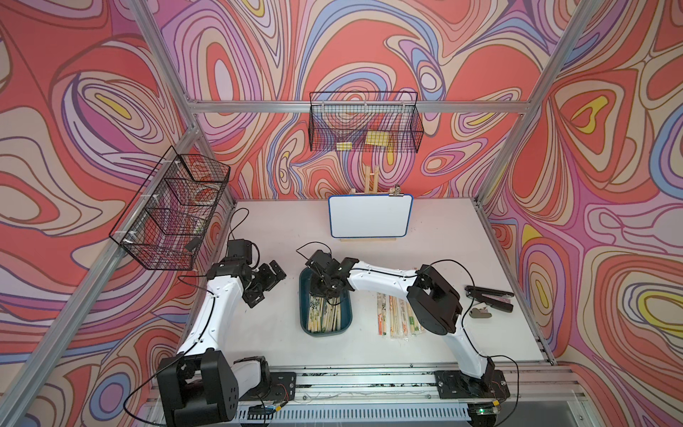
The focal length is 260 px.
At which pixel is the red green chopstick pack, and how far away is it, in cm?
(394, 305), 90.2 cm
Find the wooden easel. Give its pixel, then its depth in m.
(367, 192), 0.916 m
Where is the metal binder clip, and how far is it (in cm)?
(395, 191), 88.3 cm
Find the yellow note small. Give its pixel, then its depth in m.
(340, 146), 0.844 m
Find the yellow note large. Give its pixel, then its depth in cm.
(374, 137), 91.3 cm
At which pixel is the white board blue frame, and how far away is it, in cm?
(361, 216), 96.4 cm
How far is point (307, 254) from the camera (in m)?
0.748
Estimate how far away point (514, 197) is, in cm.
101.7
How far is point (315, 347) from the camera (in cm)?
83.4
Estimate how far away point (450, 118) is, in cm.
97.5
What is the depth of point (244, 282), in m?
0.597
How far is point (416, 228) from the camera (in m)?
1.125
